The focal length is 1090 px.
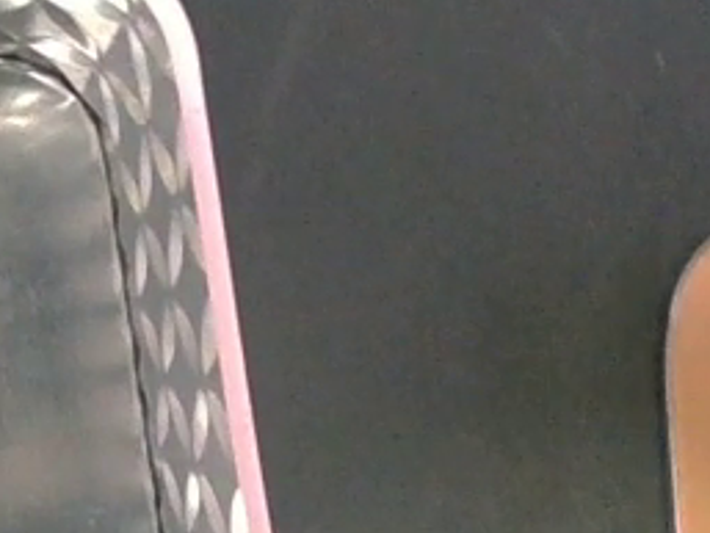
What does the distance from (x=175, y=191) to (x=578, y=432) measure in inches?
3.19

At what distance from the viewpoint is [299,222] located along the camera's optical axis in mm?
144

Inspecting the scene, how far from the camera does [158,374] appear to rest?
121mm

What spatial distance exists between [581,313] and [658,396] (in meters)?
0.018

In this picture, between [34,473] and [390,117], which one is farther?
[390,117]

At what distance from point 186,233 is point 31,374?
0.133ft

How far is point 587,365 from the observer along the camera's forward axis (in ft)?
0.524

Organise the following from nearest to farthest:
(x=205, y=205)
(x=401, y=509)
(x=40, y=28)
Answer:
(x=205, y=205) < (x=40, y=28) < (x=401, y=509)

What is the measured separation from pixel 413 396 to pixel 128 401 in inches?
1.55

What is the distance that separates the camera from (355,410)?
145 mm

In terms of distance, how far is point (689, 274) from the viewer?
0.167 m

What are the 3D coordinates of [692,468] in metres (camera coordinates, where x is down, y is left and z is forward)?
(0.029, -0.049, 0.159)

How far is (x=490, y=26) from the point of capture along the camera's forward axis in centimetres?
15.8

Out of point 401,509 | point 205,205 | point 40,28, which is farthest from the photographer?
point 401,509

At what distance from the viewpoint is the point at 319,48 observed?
14.8 centimetres

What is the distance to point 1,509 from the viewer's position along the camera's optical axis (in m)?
0.126

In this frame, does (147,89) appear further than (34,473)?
No

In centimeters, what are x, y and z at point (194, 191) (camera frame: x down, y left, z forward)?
(-0.6, 1.4, 9.5)

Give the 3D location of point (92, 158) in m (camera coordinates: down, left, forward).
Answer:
(-0.013, 0.033, 0.134)

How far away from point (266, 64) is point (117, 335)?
41mm

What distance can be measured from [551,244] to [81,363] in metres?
0.069

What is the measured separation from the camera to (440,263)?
15.2 centimetres
